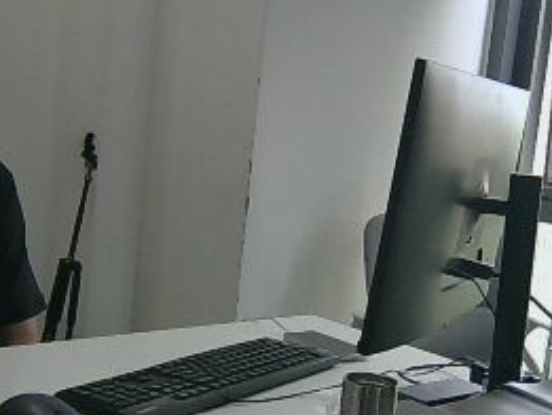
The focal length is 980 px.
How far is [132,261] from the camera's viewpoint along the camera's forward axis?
9.017 ft

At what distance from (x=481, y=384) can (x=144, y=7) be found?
5.212 ft

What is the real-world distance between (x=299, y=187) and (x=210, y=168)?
0.774 ft

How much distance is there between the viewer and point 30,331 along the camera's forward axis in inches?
62.05

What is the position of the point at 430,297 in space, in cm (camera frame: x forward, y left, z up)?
(117.1, -18.6, -10.8)

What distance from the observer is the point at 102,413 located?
1.158m

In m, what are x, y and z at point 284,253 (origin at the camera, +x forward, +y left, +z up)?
(2.587, -0.023, -0.120)

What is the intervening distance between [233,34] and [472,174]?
4.528ft

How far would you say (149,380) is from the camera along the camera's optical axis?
1.275 metres

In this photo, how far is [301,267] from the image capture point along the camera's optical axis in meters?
2.640

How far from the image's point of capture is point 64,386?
127.5 cm

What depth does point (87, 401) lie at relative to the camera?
118.2 centimetres

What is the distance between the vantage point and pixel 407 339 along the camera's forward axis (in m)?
1.123

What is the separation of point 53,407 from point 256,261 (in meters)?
1.437

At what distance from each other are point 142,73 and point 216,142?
31.0 centimetres

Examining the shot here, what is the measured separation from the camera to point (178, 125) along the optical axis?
8.619ft

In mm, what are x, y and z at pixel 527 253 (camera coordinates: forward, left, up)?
(1219, -317, -57)

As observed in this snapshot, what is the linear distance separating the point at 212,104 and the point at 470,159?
1423 mm
